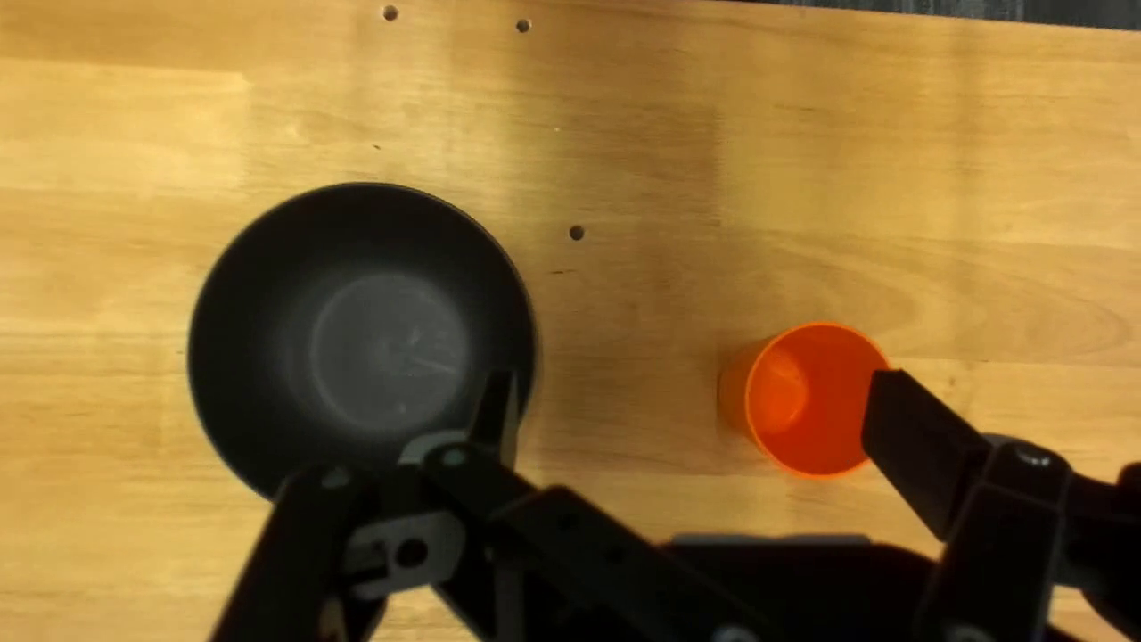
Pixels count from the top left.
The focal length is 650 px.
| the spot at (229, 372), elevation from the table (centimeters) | 4.7 |
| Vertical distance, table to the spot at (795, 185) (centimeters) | 0.0 |
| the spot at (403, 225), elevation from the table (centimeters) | 3.7 |
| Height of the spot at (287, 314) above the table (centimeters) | 1.9 |
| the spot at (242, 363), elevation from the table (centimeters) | 3.9 |
